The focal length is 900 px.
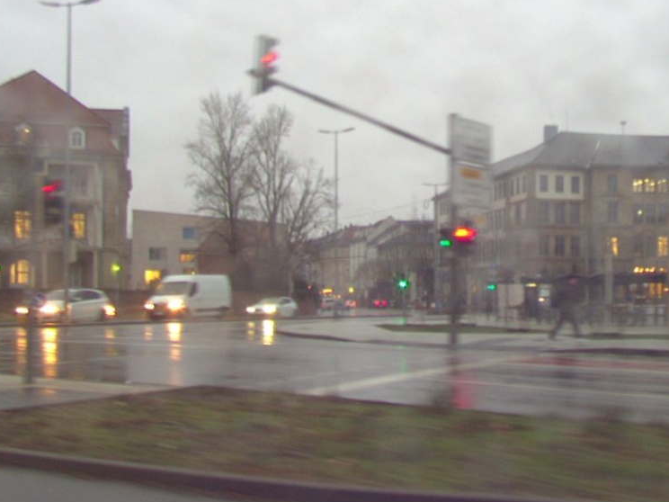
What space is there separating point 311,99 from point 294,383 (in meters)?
7.64

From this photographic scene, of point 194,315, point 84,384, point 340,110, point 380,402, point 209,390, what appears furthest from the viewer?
point 194,315

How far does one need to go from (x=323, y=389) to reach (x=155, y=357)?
7.72 metres

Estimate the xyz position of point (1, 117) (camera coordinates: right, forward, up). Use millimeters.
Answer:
(-26871, 75643, 10489)

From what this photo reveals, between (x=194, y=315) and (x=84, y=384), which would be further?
(x=194, y=315)

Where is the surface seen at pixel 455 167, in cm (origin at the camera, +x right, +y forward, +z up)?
(331, 2414, 217)

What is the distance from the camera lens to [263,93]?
58.8 feet

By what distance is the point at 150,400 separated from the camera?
11491 mm

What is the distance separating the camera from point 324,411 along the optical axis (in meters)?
9.84

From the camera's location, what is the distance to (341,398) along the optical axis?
37.2 feet

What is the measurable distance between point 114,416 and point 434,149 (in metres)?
15.7

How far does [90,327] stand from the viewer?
35.3 m

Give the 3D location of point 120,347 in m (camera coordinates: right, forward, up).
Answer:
(-5.48, 23.75, -2.44)

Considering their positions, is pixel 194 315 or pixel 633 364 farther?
pixel 194 315

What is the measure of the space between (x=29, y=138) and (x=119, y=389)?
221 feet

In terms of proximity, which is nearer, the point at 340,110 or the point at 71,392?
the point at 71,392

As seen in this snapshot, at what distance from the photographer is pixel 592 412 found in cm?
1059

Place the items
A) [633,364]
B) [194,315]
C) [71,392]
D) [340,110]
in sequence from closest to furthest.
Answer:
1. [71,392]
2. [633,364]
3. [340,110]
4. [194,315]

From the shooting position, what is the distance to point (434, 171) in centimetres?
2437

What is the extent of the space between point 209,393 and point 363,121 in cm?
1054

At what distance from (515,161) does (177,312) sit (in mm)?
25727

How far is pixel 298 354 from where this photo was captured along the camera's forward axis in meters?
20.0

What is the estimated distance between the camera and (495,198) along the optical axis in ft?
80.8
